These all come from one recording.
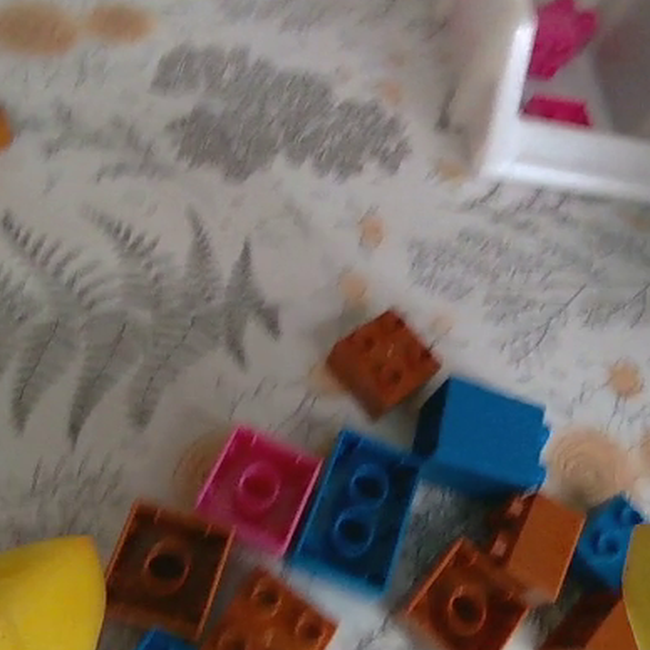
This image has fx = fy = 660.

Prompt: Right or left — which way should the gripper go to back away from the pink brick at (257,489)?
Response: right

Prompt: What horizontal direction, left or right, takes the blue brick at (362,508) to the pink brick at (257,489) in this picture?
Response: left

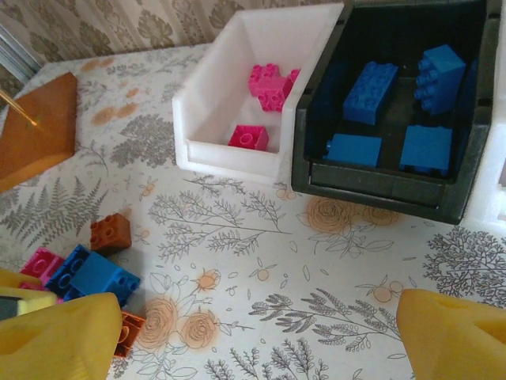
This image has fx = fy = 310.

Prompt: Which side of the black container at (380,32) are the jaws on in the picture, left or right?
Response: left

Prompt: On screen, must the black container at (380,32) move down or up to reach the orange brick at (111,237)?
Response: down

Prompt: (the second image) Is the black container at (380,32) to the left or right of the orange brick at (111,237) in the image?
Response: right

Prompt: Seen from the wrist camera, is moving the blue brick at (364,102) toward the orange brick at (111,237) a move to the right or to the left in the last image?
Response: left

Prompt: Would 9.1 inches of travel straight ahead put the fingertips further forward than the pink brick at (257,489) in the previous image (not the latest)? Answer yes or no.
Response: Yes

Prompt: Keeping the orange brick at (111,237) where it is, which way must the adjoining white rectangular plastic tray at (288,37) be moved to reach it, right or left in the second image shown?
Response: left

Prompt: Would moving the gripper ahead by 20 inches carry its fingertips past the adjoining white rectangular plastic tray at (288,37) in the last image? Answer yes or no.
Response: Yes

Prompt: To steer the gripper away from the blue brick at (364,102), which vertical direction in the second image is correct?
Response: down

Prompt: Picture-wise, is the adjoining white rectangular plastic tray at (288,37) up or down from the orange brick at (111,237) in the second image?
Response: up

